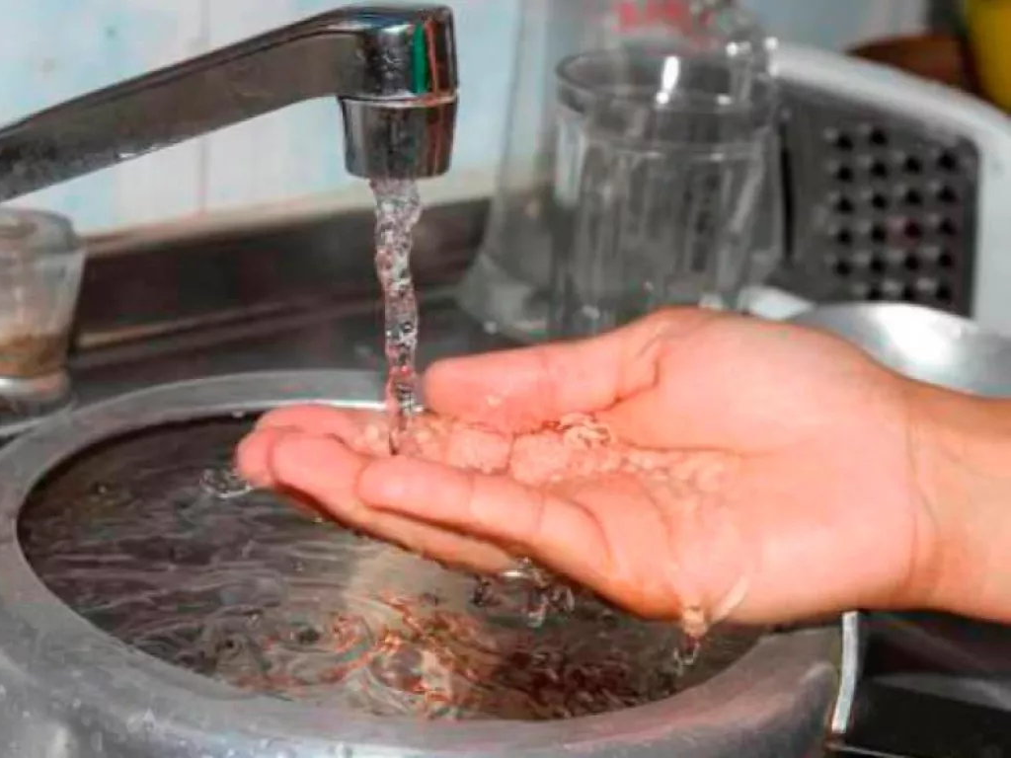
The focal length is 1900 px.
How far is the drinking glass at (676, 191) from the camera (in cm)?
82.7
